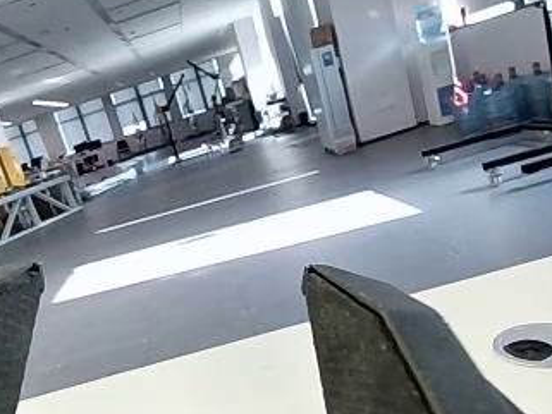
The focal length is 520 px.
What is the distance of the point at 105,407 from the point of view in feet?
1.438

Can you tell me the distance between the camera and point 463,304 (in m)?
0.478

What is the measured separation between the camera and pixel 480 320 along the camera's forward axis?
17.65 inches

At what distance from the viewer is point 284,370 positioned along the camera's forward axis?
438 millimetres

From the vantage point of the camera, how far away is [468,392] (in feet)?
0.206

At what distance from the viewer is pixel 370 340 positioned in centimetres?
7.4

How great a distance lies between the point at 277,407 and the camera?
1.271 ft
